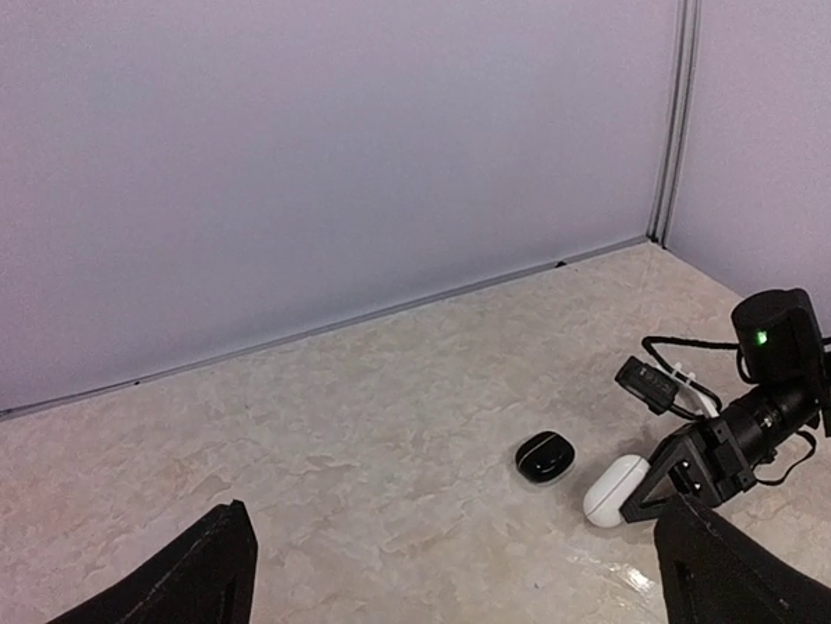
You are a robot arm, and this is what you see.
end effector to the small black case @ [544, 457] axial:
25 centimetres.
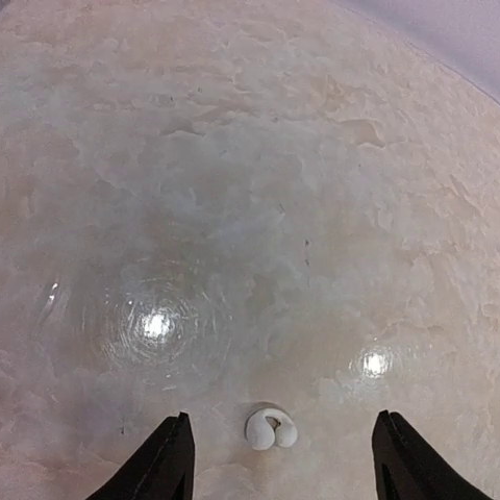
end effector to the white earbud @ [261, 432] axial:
6 centimetres.
